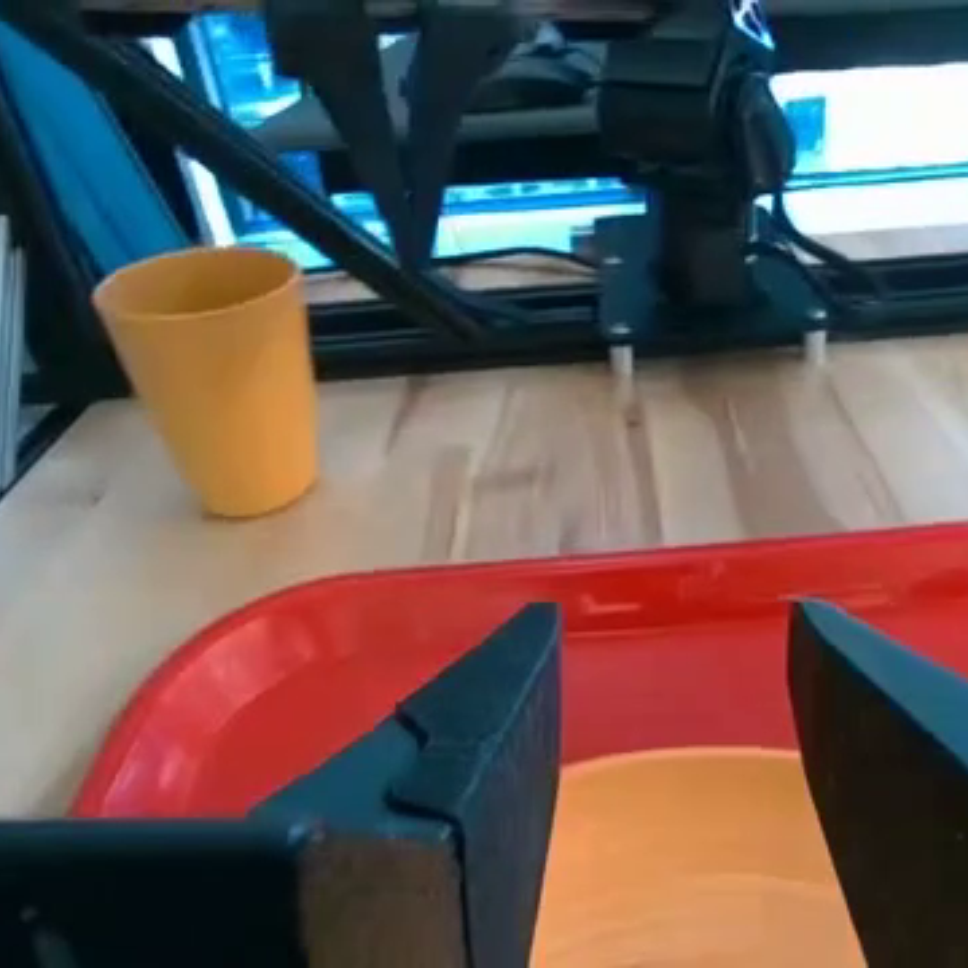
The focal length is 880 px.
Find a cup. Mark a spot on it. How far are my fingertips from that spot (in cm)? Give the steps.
Where the fingertips would meet: at (689, 637), depth ≈ 10.9 cm
Cup: at (219, 375), depth ≈ 36.2 cm
Forward = object depth - fingertip depth = 36.2 - 10.9 = 25.3 cm
Right of the fingertips ≈ -17.0 cm
Down from the fingertips ≈ -6.5 cm
Total distance = sqrt(forward^2 + right^2 + down^2) = sqrt(25.3^2 + (-17.0)^2 + (-6.5)^2) = 31.2 cm
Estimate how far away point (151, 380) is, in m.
0.363
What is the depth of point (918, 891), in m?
0.073
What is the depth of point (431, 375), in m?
0.500
